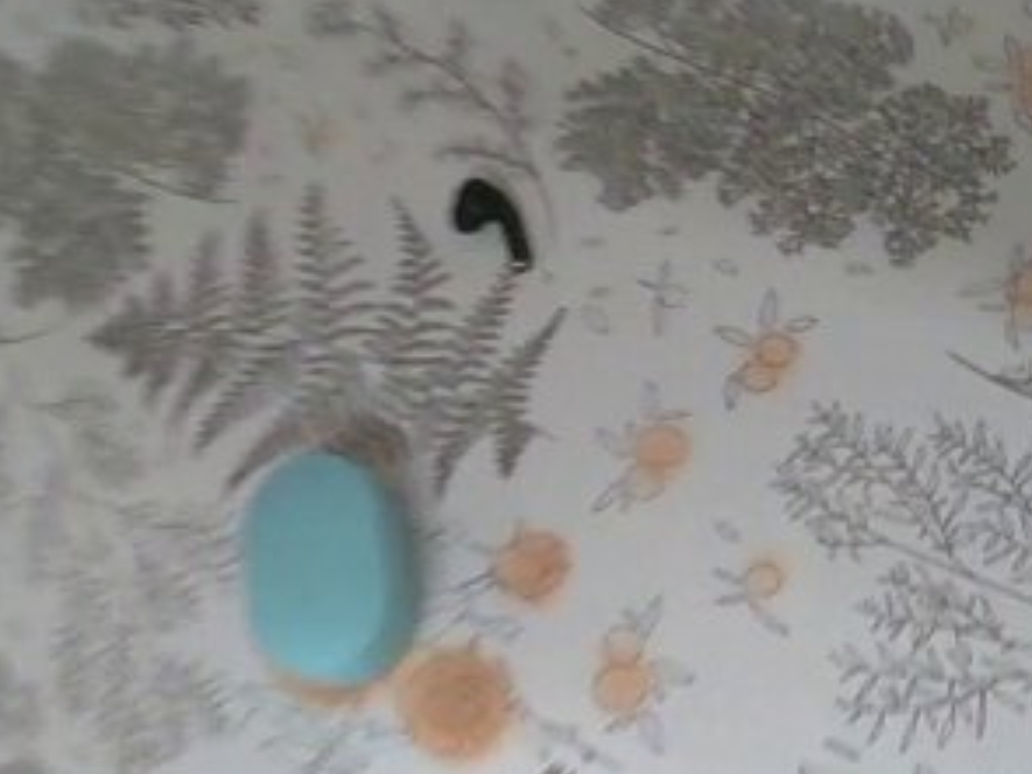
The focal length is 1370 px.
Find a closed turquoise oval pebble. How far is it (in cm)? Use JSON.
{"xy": [330, 572], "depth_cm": 34.5}
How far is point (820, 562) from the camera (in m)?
0.320
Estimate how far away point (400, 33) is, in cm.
43.3
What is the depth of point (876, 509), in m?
0.319
